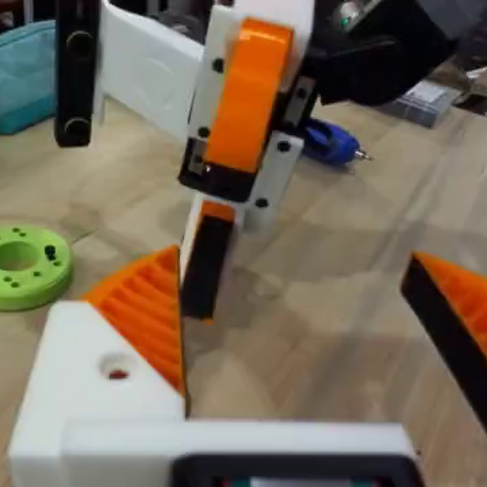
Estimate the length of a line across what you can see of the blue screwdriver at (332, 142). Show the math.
Real size ≈ 4.7 cm
Opposite edges: (326, 164), (338, 127)
Size in pixels = √((338 - 326)² + (164 - 127)²) = 39 px
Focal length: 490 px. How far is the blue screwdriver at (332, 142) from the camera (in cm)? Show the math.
Depth = focal length · real size / size in pixels = 490 · 4.7 / 39 = 59.1 cm
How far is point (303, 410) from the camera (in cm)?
33.6
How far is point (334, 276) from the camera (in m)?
0.453
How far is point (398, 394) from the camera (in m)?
0.356
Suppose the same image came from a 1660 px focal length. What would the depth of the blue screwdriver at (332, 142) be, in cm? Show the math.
Depth = focal length · real size / size in pixels = 1660 · 4.7 / 39 = 200.1 cm
